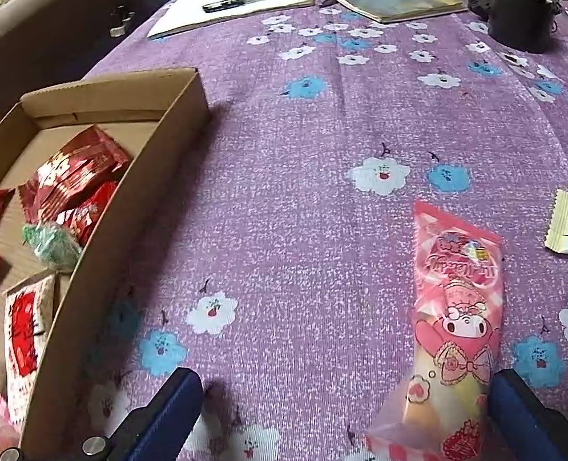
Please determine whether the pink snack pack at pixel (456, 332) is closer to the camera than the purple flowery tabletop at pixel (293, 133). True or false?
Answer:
True.
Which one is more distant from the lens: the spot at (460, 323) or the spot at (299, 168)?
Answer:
The spot at (299, 168).
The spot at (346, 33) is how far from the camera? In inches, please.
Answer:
Around 10 inches.
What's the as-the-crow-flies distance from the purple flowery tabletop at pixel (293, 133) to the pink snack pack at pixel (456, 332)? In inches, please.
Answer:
Around 5 inches.
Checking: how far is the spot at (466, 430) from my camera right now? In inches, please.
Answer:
Around 3 inches.
